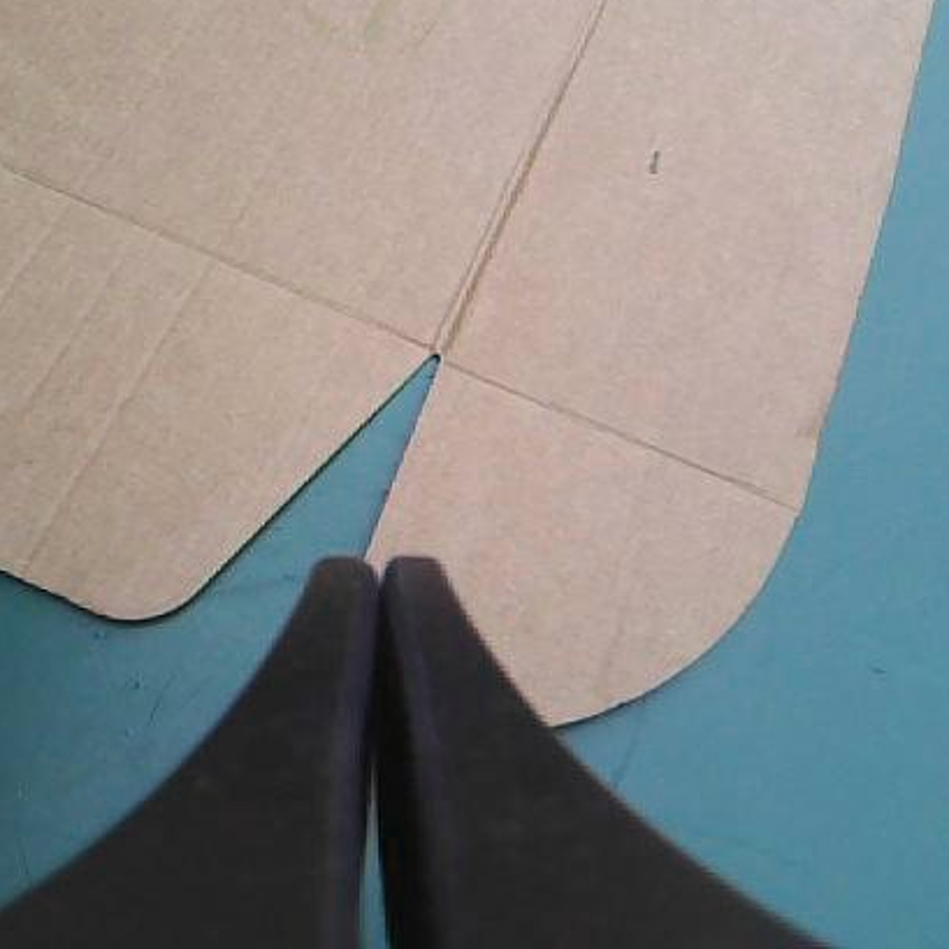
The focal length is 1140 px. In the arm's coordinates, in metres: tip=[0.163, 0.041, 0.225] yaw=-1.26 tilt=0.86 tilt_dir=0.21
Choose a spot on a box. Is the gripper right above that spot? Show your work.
Box: at (323, 114)
Going straight down, the gripper lands at: (295, 784)
Gap right in the picture ~ 0.001 m
Gap up in the picture ~ 0.166 m
Picture right, in the arm's axes = (cos(yaw), sin(yaw)) = (cos(-1.26), sin(-1.26)) = (0.306, -0.952)
Picture up, in the arm's axes = (-sin(yaw), cos(yaw)) = (0.952, 0.306)
Move = gap right * picture right + gap up * picture up = 0.001 * (0.306, -0.952) + 0.166 * (0.952, 0.306) = (0.158, 0.050) m
Goal = tip + move = (0.163, 0.041) + (0.158, 0.050) = (0.321, 0.091) m
Length of the move = sqrt(0.158**2 + 0.050**2) = 0.166 m
Lined up (within 0.02 m)? 0.166 >= 0.02, so no
